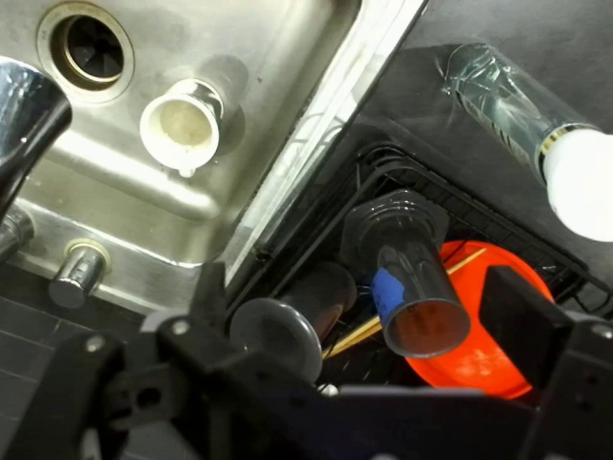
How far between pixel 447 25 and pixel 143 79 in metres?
0.346

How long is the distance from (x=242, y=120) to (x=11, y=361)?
1.305ft

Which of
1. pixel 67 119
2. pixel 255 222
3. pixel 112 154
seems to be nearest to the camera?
pixel 67 119

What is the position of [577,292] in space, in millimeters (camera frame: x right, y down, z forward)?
(274, 64, 500)

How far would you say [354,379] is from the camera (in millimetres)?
563

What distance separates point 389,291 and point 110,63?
0.467 metres

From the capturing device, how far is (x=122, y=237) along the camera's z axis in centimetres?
52.5

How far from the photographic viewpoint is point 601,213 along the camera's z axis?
10.24 inches

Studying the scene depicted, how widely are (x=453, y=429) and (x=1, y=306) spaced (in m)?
0.626

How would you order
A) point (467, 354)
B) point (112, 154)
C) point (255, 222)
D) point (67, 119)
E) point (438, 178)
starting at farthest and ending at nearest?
1. point (112, 154)
2. point (255, 222)
3. point (467, 354)
4. point (438, 178)
5. point (67, 119)

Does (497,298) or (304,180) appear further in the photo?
(304,180)

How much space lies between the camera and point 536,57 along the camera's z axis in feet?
1.390

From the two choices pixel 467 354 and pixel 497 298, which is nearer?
pixel 497 298

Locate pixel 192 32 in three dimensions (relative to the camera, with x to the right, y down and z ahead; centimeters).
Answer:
(-13.0, -22.4, 52.3)

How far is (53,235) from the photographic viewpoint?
1.681 ft

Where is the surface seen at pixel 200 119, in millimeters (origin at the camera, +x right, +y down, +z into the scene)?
(-122, -127, 530)

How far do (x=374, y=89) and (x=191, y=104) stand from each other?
187 millimetres

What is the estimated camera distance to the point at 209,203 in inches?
23.97

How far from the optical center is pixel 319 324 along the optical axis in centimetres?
40.0

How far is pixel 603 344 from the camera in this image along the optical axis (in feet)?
0.378

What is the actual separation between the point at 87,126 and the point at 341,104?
33.7 centimetres

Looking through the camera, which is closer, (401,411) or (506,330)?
(401,411)

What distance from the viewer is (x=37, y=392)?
8.6cm
